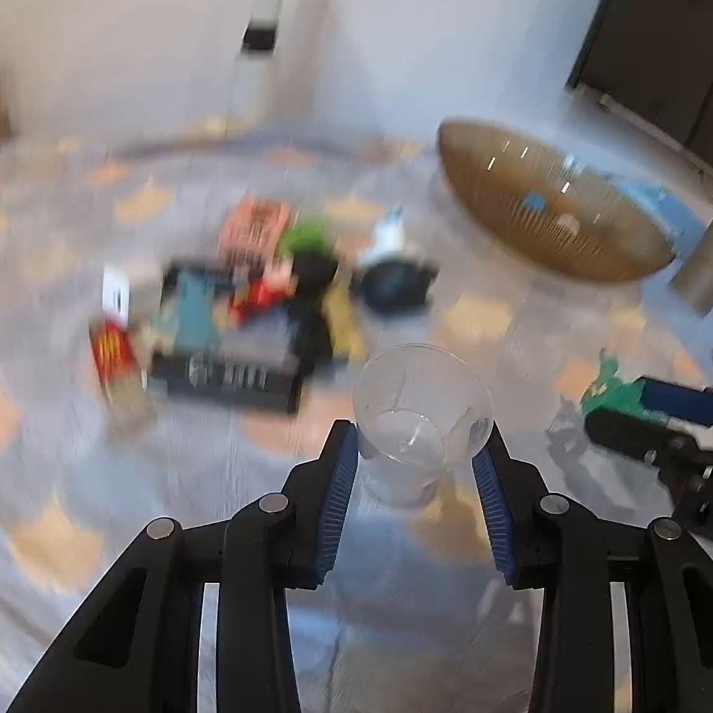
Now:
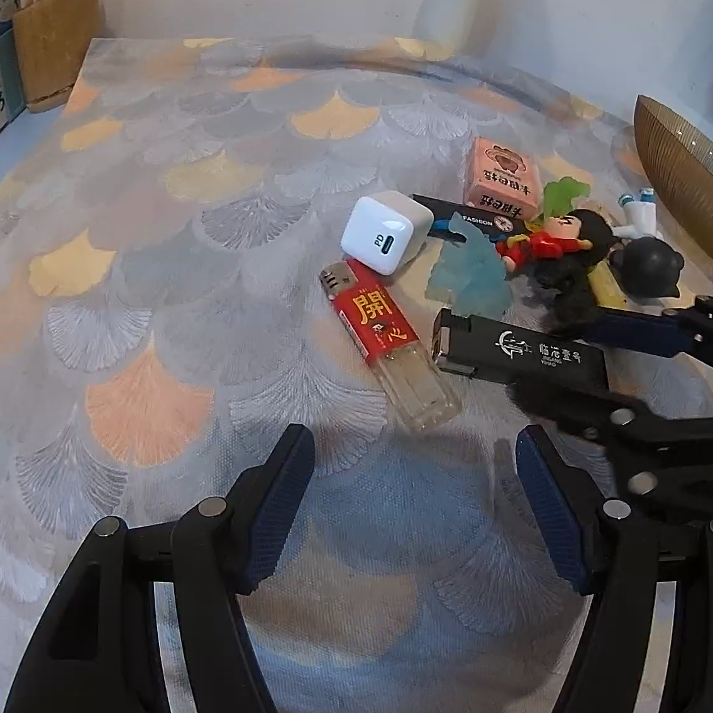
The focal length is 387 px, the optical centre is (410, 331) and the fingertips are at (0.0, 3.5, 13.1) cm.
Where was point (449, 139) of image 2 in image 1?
[223, 205]
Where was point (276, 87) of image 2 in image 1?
[113, 180]
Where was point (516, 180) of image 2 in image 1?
[261, 232]
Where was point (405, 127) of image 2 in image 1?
[189, 202]
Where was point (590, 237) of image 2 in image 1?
[299, 271]
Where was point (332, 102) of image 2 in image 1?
[145, 189]
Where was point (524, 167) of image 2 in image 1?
[276, 219]
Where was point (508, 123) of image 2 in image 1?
[293, 178]
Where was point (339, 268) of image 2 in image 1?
[97, 324]
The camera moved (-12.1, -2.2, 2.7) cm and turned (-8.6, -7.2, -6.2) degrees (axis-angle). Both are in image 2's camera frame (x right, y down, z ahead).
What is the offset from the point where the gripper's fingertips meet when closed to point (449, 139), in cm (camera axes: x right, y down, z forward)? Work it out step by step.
Same point in image 1: (223, 205)
Lens distortion: too large to triangulate
Depth by eye ≈ 22.9 cm
Right of the camera ≈ 2.5 cm
Down from the camera ≈ -12.5 cm
Offset = (right, down, depth) - fingertips = (2.5, -12.5, 22.9) - (0.0, 3.5, 13.1) = (2.5, -16.0, 9.8) cm
Would closing now pinch that exact spot? no
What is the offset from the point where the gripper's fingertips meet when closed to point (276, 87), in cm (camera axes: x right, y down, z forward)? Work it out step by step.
Same point in image 1: (113, 180)
Lens distortion: too large to triangulate
Depth by eye ≈ 23.3 cm
Right of the camera ≈ -10.0 cm
Down from the camera ≈ -18.1 cm
Offset = (right, down, depth) - fingertips = (-10.0, -18.1, 23.3) - (0.0, 3.5, 13.1) = (-10.0, -21.6, 10.2) cm
Would closing now pinch that exact spot? no
